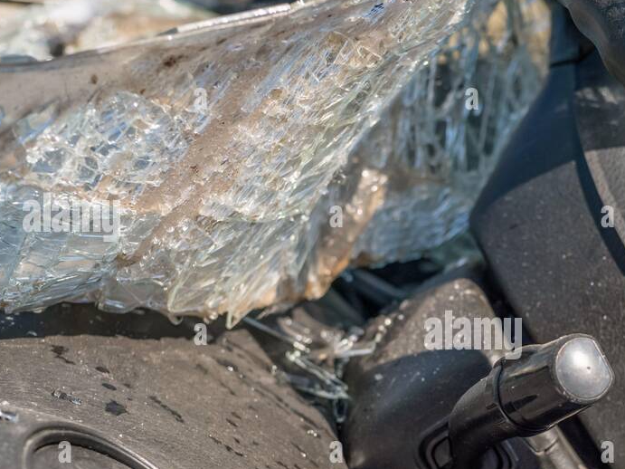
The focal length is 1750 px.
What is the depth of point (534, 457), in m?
1.01
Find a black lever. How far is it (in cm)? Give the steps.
Location: (526, 397)
Edges: (449, 445), (601, 350)
Size in the image = sqrt((601 - 449)^2 + (445 - 350)^2) = 179 px
Real size: about 9.5 cm
Distance = focal length * real size / size in the image = 1750 * 9.5 / 179 = 92.9 cm
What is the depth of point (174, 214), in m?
0.97
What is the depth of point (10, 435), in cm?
87.4
